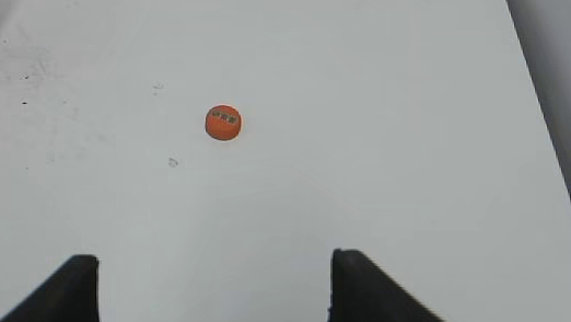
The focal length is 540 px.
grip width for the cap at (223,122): 3 centimeters
